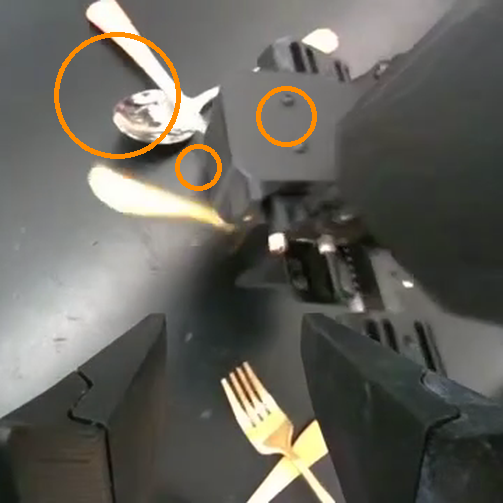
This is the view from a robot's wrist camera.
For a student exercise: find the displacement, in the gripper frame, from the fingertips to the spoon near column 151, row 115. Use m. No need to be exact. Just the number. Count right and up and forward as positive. [-0.04, 0.04, 0.19]
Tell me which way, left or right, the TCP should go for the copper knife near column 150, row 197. left
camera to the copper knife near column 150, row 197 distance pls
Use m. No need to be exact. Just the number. 0.29
